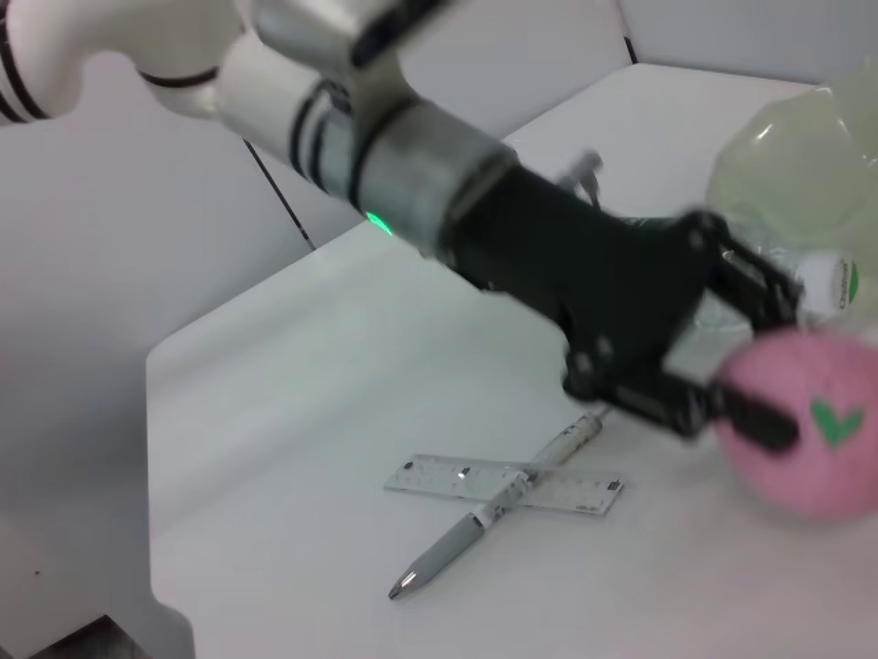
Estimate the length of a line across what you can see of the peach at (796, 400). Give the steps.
Physical span ≈ 6.4 cm
Opposite edges: (796, 331), (796, 510)
Apparent span = 510 - 331 = 179 px
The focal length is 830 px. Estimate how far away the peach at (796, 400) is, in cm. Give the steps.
Depth = focal length · physical span / apparent span = 830 · 6.4 / 179 = 29.7 cm
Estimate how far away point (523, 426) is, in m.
0.467
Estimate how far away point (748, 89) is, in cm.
72.2
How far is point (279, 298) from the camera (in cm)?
80.3
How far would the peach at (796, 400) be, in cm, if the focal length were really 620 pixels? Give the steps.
Depth = focal length · physical span / apparent span = 620 · 6.4 / 179 = 22.2 cm
